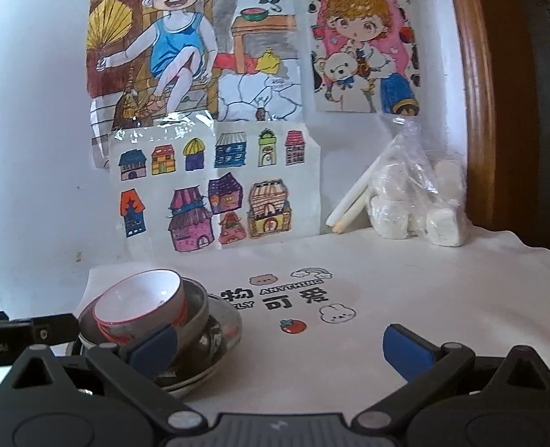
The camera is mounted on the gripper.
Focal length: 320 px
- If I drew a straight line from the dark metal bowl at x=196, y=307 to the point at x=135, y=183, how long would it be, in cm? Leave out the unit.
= 31.9
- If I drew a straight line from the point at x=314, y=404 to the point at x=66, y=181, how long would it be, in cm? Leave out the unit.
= 50.3
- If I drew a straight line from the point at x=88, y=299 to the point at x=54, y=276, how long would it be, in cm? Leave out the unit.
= 15.8
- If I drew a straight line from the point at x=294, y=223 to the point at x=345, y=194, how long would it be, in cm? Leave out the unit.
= 11.8
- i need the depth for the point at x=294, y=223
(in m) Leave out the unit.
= 0.598
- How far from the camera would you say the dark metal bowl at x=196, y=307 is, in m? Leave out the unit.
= 0.266
